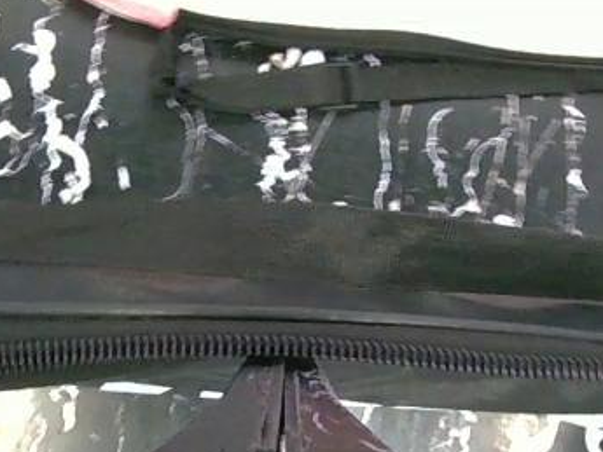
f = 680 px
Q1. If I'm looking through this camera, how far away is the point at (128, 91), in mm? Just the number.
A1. 324

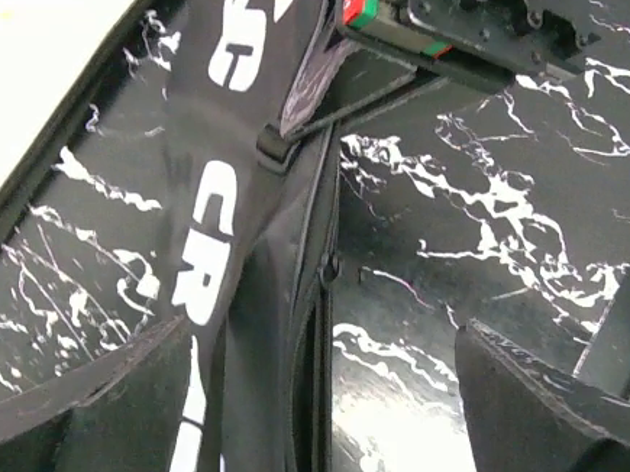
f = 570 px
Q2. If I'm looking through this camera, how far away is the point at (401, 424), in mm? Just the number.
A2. 332

